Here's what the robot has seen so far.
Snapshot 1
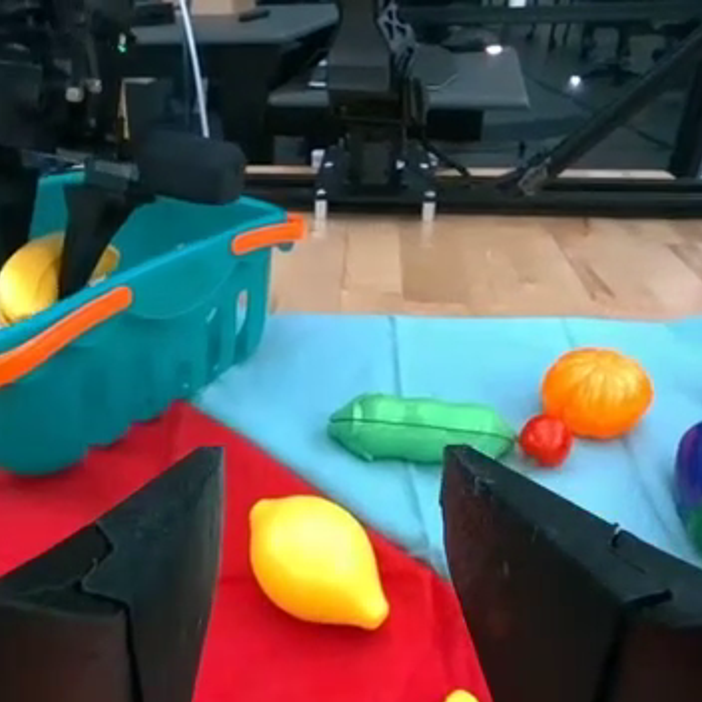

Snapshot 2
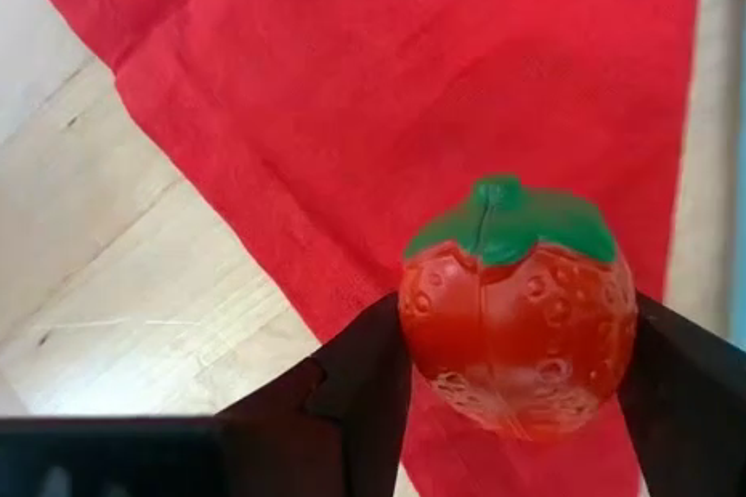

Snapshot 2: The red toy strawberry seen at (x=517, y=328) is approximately 0.04 meters in width.
